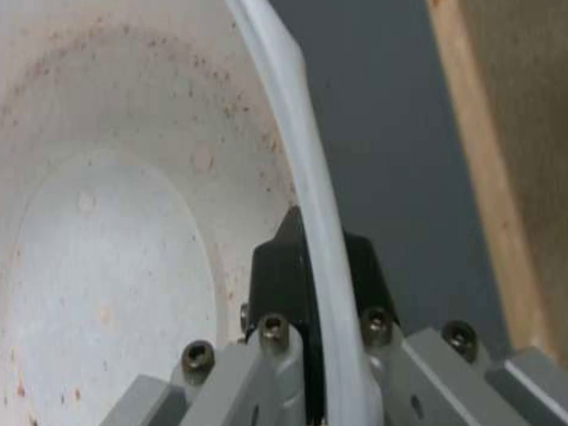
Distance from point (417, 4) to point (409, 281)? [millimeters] They're about 102 millimeters apart.
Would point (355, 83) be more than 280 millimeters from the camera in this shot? No.
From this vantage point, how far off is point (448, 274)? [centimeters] Maybe 17.8 centimeters.
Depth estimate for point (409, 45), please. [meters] Roughly 0.194 meters from the viewpoint.
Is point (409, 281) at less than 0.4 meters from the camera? Yes.
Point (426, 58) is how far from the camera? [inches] It's 7.4 inches away.
